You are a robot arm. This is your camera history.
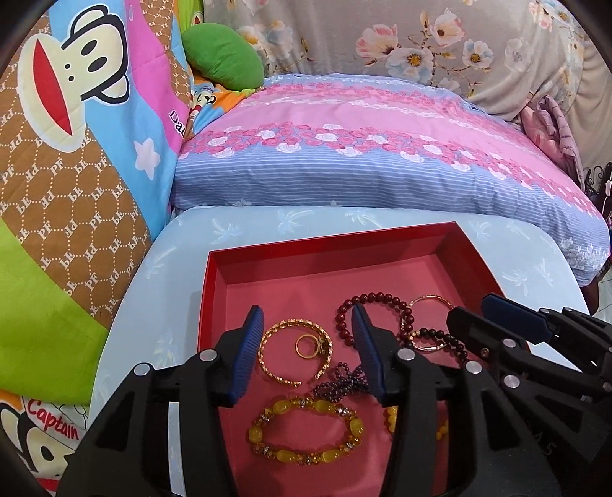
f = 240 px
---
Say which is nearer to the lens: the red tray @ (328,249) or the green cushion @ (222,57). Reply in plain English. The red tray.
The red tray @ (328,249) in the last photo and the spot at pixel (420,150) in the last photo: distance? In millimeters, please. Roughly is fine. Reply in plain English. I get 284 mm.
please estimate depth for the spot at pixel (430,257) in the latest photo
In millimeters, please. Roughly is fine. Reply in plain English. It's roughly 234 mm from the lens.
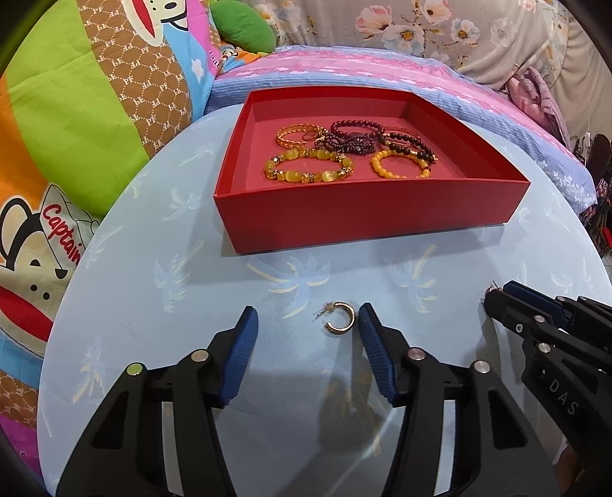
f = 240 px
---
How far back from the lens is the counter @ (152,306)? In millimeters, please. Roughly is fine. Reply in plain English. The camera is 126 mm from the counter @ (152,306).
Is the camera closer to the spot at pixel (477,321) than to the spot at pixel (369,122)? Yes.
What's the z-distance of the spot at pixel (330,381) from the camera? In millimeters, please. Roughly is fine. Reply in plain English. Close to 102 mm.
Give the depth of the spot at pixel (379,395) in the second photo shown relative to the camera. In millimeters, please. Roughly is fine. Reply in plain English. Its depth is about 96 mm.
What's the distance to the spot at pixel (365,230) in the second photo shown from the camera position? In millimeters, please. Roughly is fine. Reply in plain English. I'd say 146 mm.
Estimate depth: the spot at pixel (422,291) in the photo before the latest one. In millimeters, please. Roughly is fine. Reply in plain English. Around 207 mm.
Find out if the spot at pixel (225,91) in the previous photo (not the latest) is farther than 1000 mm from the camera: No.
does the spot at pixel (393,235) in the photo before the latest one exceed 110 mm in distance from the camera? Yes.
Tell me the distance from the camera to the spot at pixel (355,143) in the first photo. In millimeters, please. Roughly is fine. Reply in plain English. Depth: 352 mm.
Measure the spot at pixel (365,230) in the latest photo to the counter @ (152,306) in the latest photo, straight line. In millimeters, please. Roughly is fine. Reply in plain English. The distance is about 147 mm.
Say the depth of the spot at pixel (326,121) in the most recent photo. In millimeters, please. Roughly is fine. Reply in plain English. The camera is 284 mm from the spot at pixel (326,121) in the most recent photo.
